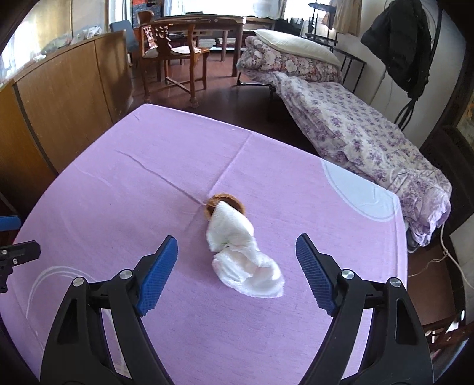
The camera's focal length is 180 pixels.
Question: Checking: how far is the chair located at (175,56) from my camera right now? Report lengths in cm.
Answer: Approx. 92.6 cm.

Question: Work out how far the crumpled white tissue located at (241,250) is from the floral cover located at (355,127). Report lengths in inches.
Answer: Approx. 30.0 in.

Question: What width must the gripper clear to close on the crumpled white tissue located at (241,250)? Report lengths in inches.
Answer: Approx. 1.5 in.

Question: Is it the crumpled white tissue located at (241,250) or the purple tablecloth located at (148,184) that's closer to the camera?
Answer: The crumpled white tissue.

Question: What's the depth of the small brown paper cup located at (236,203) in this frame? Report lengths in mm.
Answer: Approx. 158 mm.

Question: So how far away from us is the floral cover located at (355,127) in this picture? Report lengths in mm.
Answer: Approx. 619 mm.

